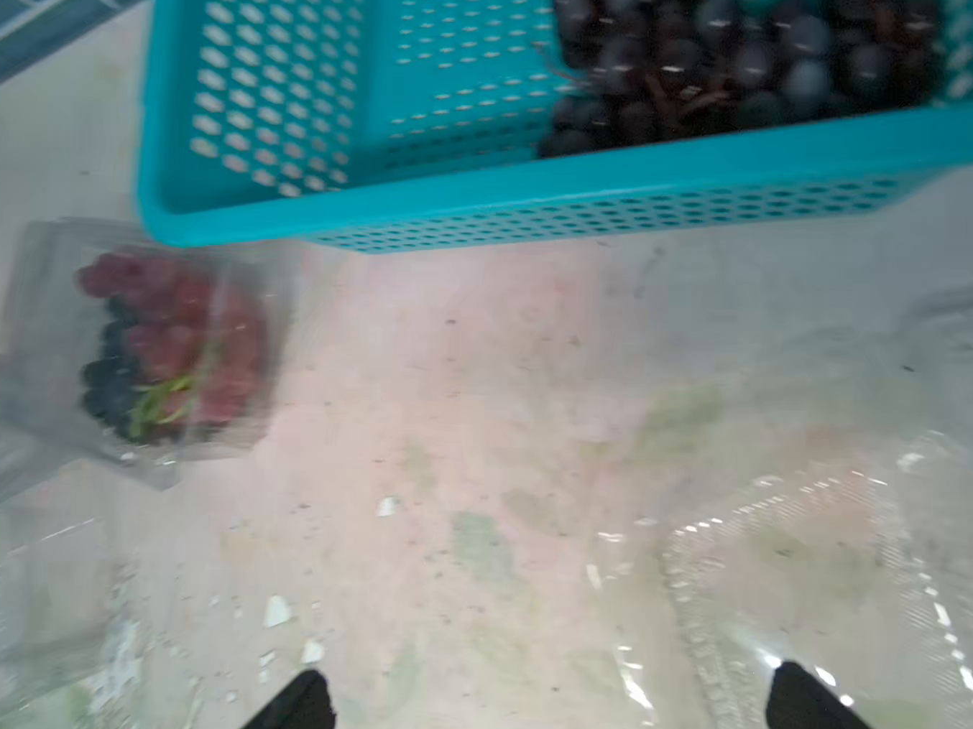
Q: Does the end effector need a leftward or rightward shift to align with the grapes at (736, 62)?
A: Right.
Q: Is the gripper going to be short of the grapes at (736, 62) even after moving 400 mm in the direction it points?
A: No.
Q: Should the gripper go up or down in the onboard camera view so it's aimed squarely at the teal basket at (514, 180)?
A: Up.
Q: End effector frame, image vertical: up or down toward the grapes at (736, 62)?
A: Up.
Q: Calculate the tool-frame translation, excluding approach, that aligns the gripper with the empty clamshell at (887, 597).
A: Right: 143 mm, then down: 65 mm.
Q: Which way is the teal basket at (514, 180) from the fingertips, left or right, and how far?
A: Left: 7 mm.
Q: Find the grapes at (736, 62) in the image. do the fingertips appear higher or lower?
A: Lower.
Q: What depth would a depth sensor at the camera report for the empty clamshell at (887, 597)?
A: 196 mm.
